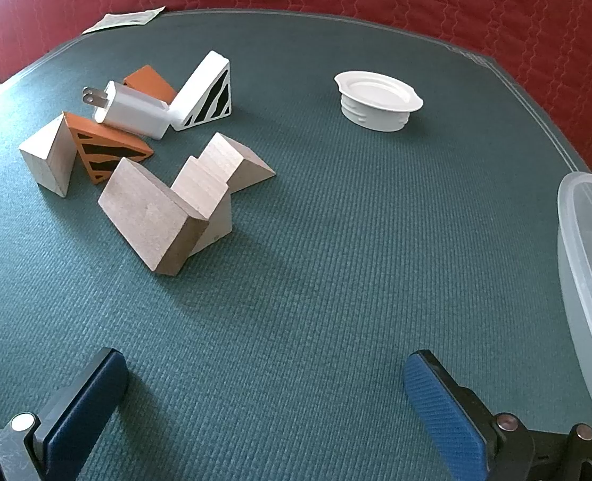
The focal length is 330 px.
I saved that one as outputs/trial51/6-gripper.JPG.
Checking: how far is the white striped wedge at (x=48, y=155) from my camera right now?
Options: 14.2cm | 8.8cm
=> 14.2cm
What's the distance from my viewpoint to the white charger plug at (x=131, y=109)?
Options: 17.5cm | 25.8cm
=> 17.5cm
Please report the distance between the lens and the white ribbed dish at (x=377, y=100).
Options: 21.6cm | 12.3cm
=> 21.6cm
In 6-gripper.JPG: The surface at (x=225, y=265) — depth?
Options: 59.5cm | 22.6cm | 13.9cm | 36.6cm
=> 13.9cm
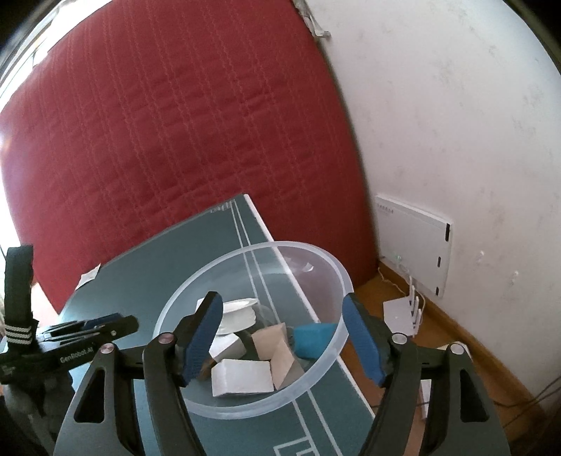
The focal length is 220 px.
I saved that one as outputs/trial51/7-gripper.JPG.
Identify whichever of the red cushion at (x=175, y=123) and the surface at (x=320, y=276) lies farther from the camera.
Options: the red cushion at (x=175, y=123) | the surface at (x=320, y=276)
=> the red cushion at (x=175, y=123)
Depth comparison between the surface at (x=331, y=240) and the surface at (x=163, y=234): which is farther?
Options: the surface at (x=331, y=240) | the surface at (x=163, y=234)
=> the surface at (x=331, y=240)
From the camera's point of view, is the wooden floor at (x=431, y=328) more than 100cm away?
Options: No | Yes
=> No
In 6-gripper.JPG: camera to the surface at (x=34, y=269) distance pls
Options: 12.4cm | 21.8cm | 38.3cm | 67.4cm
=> 12.4cm
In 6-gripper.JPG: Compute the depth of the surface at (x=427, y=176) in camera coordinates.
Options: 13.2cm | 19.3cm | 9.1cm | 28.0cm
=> 19.3cm
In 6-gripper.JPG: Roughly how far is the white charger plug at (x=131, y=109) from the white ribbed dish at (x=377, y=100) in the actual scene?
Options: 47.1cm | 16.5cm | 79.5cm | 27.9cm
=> 16.5cm
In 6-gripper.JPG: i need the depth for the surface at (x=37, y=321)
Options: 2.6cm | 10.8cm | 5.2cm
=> 10.8cm
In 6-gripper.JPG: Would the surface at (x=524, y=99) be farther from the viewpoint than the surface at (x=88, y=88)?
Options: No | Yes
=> Yes
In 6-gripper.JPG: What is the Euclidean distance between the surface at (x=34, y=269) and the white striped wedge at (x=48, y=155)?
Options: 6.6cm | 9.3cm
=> 6.6cm
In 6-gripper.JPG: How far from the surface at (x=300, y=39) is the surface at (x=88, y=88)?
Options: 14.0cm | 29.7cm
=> 29.7cm
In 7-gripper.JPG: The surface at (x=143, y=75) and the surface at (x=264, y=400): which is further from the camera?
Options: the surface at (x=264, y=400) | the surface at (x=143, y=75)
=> the surface at (x=143, y=75)
